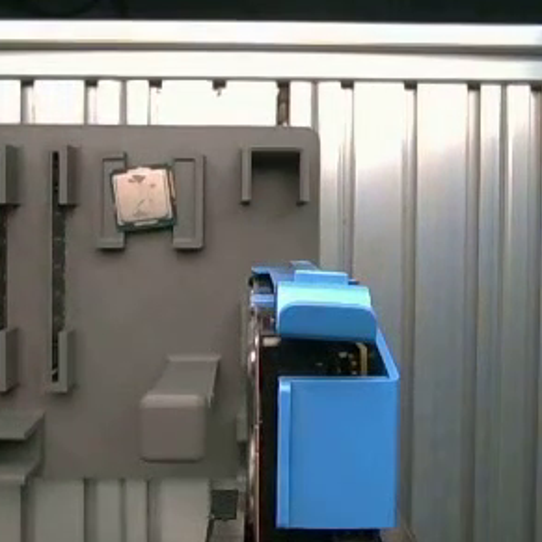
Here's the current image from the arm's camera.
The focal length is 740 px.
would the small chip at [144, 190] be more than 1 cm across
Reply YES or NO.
YES
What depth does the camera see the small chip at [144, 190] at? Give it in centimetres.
44.0
